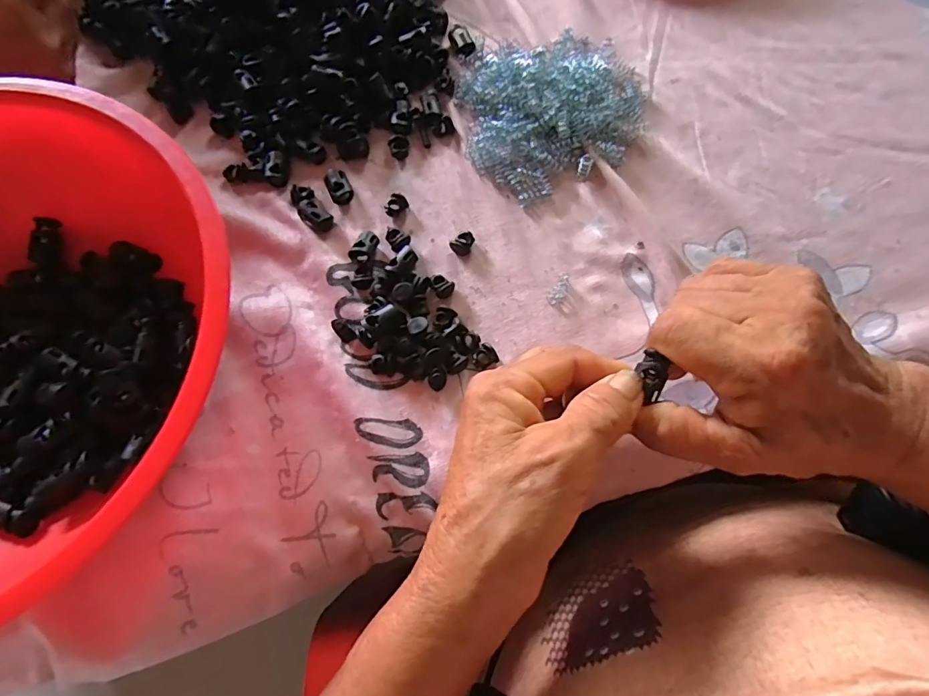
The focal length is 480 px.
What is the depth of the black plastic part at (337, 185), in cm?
29.8
